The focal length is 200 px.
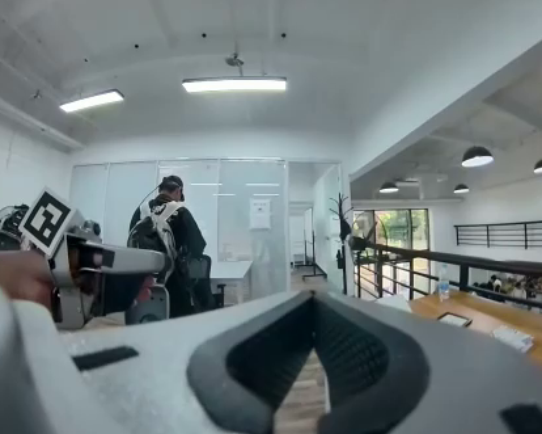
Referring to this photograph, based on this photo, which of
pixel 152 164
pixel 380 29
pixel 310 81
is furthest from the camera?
pixel 152 164

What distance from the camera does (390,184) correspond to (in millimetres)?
4702

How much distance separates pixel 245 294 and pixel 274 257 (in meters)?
0.740

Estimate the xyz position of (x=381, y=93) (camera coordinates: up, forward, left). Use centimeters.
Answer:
(157.5, 195.0, -134.7)

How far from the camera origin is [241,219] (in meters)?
3.150

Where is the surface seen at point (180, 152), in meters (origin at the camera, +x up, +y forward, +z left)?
(1.020, 3.151, 1.534)

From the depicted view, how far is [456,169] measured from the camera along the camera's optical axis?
461.2 centimetres

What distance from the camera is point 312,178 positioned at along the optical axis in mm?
3707

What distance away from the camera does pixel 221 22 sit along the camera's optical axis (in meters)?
1.804

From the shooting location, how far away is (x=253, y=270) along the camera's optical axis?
311.7cm

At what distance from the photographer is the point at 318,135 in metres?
3.159

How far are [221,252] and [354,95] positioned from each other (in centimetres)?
340.3

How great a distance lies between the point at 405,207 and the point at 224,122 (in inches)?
240.83

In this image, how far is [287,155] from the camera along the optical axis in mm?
3150

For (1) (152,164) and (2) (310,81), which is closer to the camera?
(2) (310,81)

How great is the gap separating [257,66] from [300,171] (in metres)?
1.848

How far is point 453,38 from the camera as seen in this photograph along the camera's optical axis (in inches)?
28.44

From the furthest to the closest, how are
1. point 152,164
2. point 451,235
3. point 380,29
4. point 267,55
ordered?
1. point 451,235
2. point 152,164
3. point 267,55
4. point 380,29

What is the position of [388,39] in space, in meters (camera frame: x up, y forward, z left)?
(2.131, 1.537, -1.293)

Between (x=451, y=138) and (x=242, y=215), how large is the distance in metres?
5.372

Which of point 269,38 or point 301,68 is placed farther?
point 301,68

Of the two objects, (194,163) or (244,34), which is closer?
(244,34)

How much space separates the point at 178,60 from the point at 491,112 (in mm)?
6020
